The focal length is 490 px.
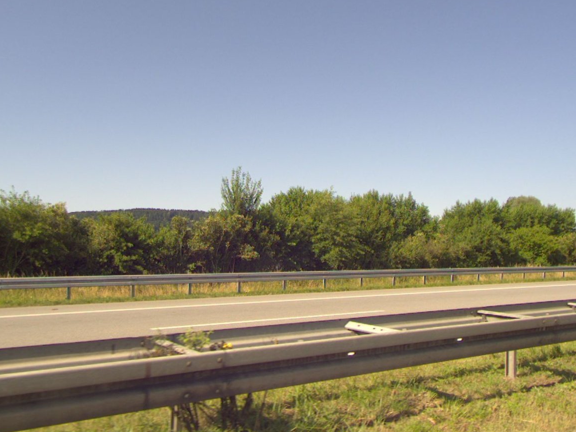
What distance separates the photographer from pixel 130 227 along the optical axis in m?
24.7

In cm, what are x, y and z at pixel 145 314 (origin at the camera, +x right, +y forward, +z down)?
(-314, 1055, 209)

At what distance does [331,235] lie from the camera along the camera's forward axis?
108 feet

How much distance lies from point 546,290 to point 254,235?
15.6 meters

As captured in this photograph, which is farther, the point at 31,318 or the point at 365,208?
the point at 365,208

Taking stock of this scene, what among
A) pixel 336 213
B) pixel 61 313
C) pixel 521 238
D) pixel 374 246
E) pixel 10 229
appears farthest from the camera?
pixel 521 238

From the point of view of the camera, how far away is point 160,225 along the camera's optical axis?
27618 mm

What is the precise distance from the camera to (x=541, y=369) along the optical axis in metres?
5.92

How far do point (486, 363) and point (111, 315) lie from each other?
7.62 m

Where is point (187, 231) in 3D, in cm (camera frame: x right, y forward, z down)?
(-549, 2648, 80)

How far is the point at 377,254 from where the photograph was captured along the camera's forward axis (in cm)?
3609

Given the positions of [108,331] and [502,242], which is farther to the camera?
[502,242]

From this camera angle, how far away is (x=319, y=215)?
110 ft

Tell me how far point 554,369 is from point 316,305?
6.87 meters

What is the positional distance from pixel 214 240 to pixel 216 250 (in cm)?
62

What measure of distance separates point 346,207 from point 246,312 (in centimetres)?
2171

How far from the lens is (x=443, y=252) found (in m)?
39.6

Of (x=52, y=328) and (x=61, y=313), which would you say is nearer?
(x=52, y=328)

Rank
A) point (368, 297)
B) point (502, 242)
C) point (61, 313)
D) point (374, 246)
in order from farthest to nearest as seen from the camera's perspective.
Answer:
point (502, 242) > point (374, 246) > point (368, 297) > point (61, 313)

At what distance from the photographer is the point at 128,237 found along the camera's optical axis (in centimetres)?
2526

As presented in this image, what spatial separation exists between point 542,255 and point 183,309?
43.2 m

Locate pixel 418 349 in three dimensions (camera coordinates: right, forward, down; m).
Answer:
(1.11, 4.33, 1.10)

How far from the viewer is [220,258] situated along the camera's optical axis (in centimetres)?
2752
